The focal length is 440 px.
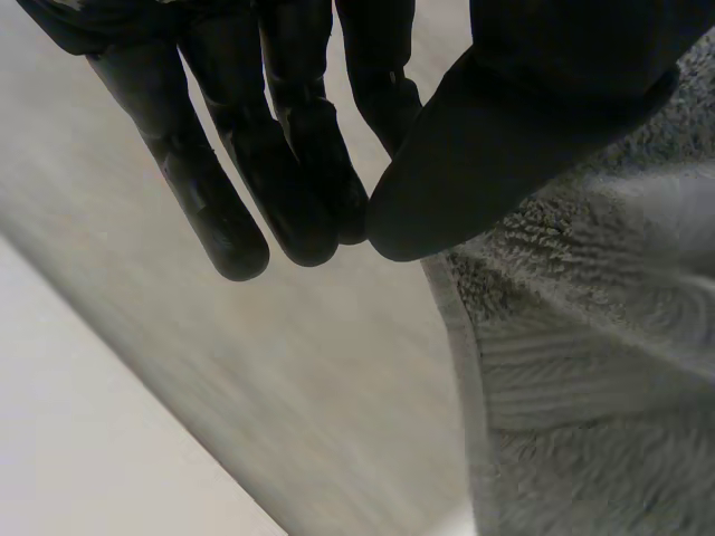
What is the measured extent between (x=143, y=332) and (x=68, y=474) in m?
0.233

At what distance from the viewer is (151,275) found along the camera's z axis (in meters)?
0.610

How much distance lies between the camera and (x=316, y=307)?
601 millimetres

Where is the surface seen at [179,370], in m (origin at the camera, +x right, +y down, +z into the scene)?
(-0.252, 0.139, 0.615)

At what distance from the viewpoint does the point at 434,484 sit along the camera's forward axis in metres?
0.612

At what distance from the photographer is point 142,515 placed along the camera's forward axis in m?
0.624

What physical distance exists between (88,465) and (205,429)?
17.5 centimetres

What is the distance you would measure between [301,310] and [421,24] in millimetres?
415

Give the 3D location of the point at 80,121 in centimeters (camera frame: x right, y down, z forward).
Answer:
(-38.4, -20.9, 60.1)

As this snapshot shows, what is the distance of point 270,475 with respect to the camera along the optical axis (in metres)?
0.619

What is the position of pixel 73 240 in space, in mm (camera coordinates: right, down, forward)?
(-402, -44, 613)

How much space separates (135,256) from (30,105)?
0.836 ft

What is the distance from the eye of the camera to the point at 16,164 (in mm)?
611

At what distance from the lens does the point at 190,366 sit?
0.614 m

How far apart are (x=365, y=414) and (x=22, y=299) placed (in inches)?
20.21

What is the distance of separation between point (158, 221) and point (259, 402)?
0.289 metres

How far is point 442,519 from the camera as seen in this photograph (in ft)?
2.016

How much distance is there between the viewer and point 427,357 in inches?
23.64
